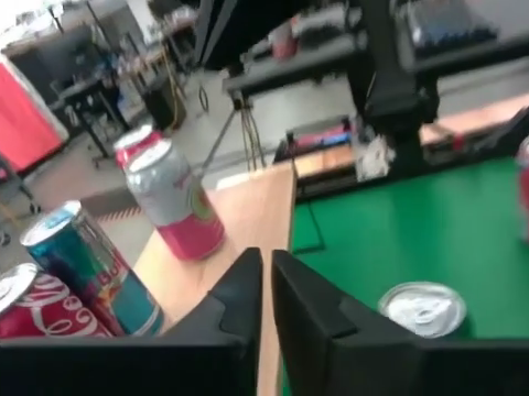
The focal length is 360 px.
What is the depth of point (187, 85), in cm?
560.2
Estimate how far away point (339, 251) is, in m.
0.520
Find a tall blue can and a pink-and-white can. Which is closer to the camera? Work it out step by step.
Tall blue can: at (67, 243), depth ~ 26.3 cm
Pink-and-white can: at (165, 187), depth ~ 33.6 cm
Comparison: 26.3 < 33.6
Closer: tall blue can
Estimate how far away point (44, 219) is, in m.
0.296
